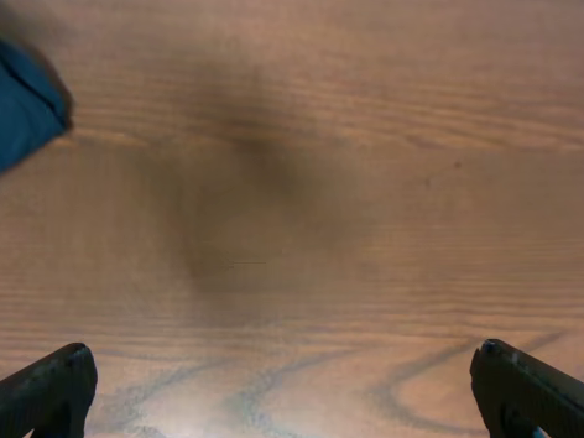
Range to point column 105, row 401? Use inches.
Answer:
11 inches.
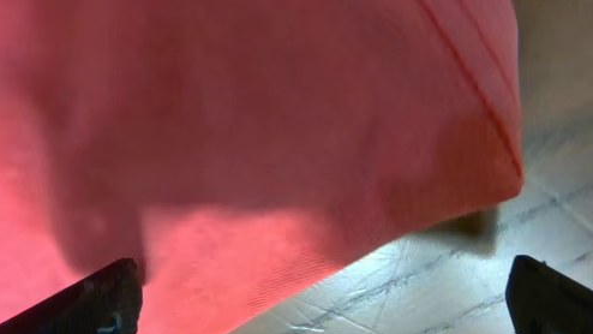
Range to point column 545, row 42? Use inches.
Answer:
3 inches.
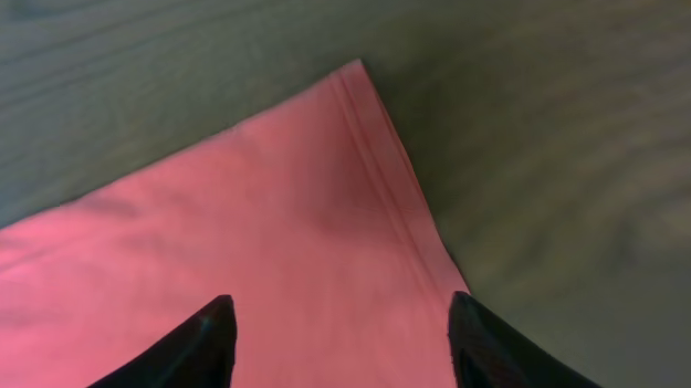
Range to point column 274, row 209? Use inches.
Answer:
7 inches.
